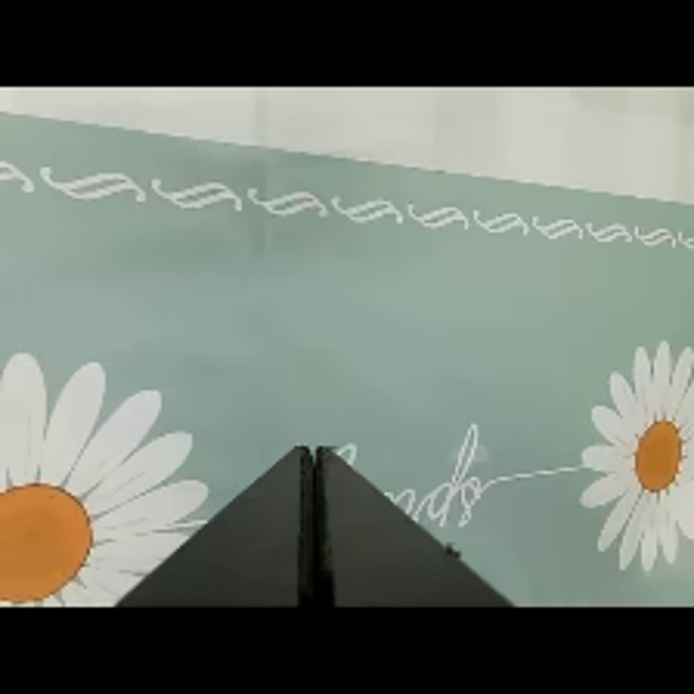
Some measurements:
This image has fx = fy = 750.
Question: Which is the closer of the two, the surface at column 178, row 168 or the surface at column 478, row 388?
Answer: the surface at column 178, row 168

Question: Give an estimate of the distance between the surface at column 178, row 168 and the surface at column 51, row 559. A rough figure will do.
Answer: 5 inches

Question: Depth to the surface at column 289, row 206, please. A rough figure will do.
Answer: 11 inches

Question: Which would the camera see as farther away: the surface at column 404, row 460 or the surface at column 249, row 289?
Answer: the surface at column 404, row 460

